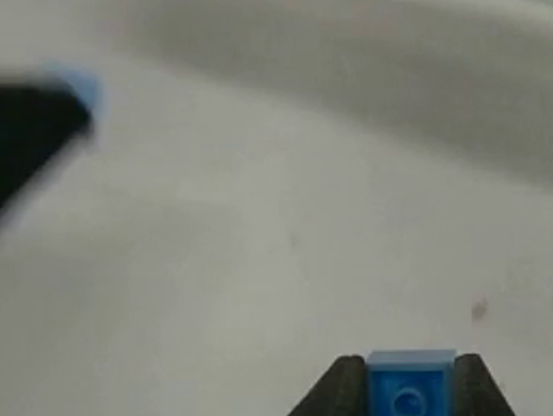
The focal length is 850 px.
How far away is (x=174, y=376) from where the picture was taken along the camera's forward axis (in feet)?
1.026

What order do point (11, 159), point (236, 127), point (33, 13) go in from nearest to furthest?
1. point (11, 159)
2. point (236, 127)
3. point (33, 13)

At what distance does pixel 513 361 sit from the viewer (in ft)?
0.843

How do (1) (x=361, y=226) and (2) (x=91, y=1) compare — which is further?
(2) (x=91, y=1)

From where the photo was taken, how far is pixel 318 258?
29.2cm

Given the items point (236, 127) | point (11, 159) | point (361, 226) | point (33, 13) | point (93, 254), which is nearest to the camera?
point (11, 159)

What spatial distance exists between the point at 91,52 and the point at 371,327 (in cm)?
15.6

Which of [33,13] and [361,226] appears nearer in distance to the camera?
[361,226]

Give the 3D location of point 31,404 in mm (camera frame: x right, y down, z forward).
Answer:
(-92, 75, 340)

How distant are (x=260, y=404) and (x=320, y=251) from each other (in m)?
0.057

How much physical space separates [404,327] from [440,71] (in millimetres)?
85

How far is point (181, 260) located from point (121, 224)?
3.0 cm

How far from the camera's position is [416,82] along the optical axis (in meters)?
0.284

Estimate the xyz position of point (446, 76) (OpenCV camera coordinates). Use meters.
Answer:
(0.056, -0.044, 0.279)

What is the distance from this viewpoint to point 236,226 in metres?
0.309

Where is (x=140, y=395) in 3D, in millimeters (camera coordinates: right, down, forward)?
(-48, 68, 318)

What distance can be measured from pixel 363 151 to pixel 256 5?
0.069 m

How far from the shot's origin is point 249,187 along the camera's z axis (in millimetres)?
308

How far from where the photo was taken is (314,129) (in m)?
0.299

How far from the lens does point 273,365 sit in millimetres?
295

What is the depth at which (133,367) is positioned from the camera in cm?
32.1

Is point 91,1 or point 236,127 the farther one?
point 91,1
